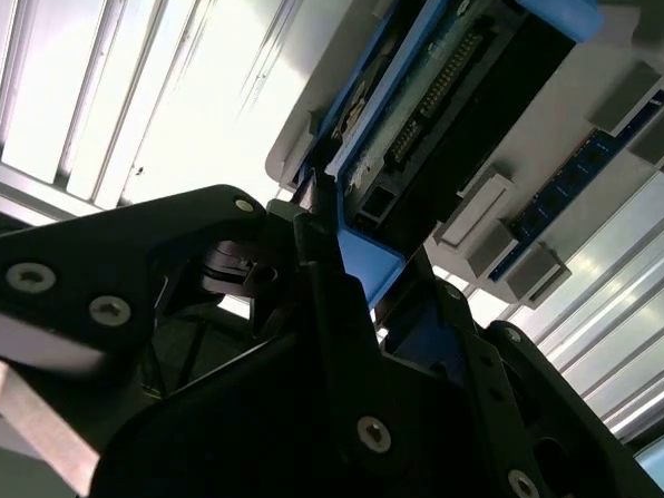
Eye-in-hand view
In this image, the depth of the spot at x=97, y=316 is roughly 63 millimeters.
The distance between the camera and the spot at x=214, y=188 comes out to 106 millimeters.
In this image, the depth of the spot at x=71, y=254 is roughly 70 millimeters.
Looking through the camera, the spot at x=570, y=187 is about 254 millimeters away.
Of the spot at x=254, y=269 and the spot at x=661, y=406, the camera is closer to the spot at x=254, y=269.
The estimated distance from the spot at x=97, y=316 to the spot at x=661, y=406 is 481 millimeters.
